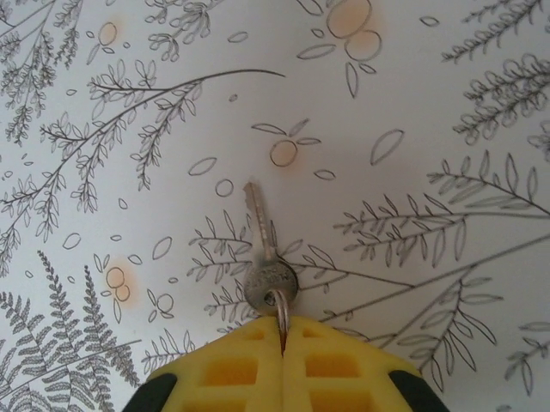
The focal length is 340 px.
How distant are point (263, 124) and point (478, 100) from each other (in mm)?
58

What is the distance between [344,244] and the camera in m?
0.094

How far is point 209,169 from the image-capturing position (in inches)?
4.35

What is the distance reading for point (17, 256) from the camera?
0.476 ft

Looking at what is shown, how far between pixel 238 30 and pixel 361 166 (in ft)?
0.197

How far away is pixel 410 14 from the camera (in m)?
0.089

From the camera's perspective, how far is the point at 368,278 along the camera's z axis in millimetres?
91

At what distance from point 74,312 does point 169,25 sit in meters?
0.115

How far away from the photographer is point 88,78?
0.132 metres

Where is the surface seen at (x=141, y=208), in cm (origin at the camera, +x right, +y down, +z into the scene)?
(-4.9, 0.1, 12.0)

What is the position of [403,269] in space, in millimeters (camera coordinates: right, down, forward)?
(33, 17, 88)

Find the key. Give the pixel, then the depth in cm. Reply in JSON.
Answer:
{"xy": [262, 239], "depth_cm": 10.3}

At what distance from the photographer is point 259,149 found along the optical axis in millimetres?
104

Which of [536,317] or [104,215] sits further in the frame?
[104,215]

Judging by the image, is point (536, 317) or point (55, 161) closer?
point (536, 317)

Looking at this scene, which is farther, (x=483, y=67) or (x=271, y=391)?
(x=483, y=67)

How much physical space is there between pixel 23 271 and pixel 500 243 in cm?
17.7

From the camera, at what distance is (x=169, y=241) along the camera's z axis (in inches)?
4.54

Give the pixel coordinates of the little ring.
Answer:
[281,308]
